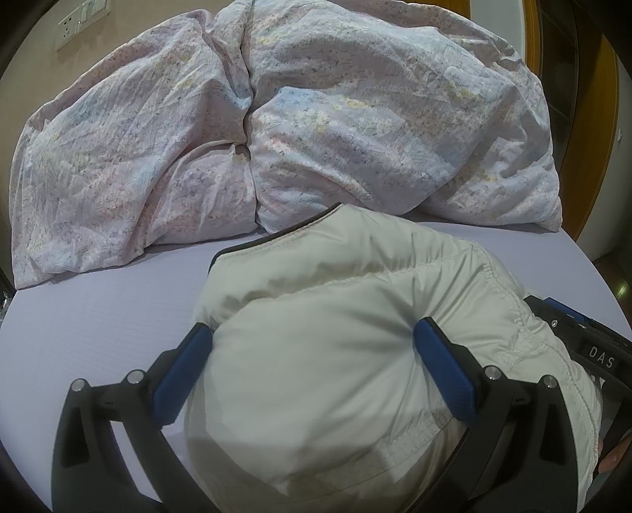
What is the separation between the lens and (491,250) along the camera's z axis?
0.852ft

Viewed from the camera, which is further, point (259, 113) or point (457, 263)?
point (259, 113)

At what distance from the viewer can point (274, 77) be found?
222 millimetres

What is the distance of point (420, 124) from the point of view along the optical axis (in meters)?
0.233

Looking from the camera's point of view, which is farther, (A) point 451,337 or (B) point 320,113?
(B) point 320,113

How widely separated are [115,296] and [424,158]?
37.9 cm

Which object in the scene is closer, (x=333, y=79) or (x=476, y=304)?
(x=476, y=304)

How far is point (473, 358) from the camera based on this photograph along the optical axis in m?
0.072

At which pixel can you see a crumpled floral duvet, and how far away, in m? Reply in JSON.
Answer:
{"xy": [276, 118], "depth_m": 0.234}

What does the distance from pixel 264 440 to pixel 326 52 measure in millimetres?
333

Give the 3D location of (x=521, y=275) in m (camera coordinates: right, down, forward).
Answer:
(0.263, 0.023, 0.226)

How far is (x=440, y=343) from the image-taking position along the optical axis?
3.36 inches

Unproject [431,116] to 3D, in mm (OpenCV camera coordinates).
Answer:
(134, -164, 223)

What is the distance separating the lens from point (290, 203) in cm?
25.7

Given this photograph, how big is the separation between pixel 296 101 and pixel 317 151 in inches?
2.62

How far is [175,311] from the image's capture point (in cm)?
18.2

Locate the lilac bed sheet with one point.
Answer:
(98, 315)

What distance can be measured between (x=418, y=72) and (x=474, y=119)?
3.53 inches

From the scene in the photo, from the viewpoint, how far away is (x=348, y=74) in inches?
8.68

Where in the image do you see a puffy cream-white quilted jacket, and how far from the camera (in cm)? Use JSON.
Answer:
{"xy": [336, 315], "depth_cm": 9.7}
